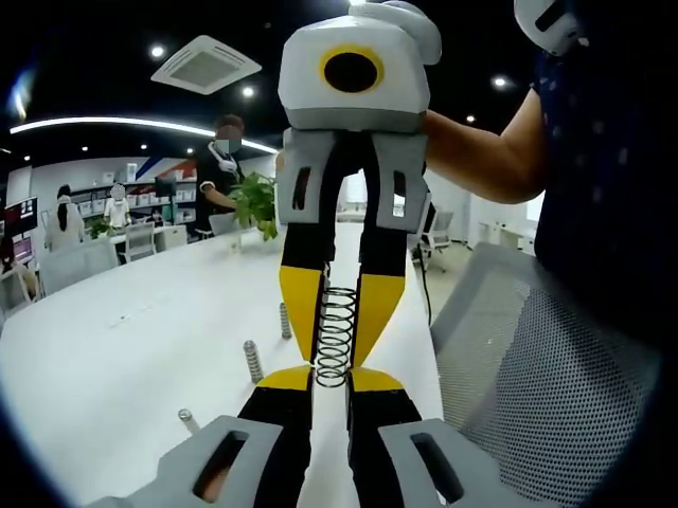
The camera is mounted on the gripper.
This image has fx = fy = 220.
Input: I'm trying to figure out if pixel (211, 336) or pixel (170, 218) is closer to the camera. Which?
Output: pixel (211, 336)
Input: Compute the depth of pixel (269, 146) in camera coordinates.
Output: 16 ft
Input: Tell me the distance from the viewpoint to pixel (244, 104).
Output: 10 ft
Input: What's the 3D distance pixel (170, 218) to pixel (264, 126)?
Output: 9 ft
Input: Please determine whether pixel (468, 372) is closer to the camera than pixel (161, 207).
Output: yes
